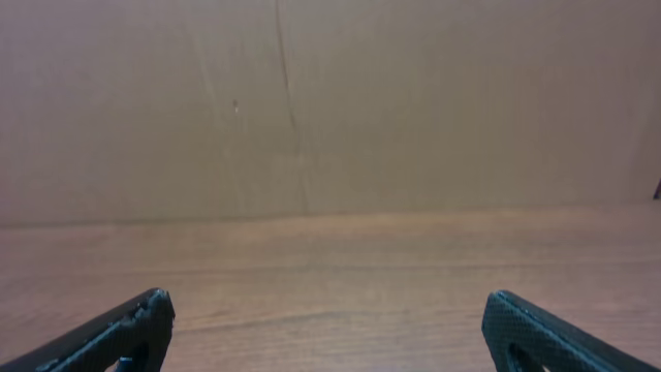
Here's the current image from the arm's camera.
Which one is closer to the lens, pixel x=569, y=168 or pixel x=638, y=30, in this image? pixel x=638, y=30
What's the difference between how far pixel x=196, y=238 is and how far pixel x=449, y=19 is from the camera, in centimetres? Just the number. 15.9
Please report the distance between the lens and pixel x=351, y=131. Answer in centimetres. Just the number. 61.5
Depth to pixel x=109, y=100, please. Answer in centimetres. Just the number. 62.2
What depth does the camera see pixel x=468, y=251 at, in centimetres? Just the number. 55.5
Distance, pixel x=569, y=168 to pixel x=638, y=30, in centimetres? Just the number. 23.3
